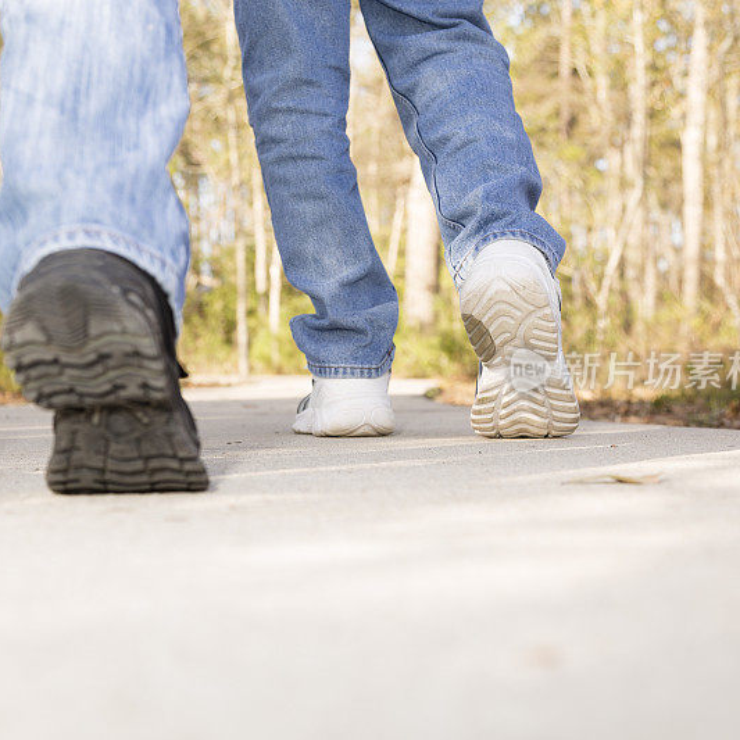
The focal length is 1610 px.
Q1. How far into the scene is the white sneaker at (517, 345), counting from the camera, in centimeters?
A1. The estimated depth of the white sneaker at (517, 345) from the camera is 151.2 centimeters.

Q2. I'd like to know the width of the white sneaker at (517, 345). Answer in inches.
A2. Side to side, the width of the white sneaker at (517, 345) is about 3.2 inches.

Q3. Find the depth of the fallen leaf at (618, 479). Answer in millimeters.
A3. Relative to the camera, the fallen leaf at (618, 479) sits at a depth of 1231 millimeters.

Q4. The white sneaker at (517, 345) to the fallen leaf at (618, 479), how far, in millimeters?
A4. As the crow flies, the white sneaker at (517, 345) to the fallen leaf at (618, 479) is 303 millimeters.

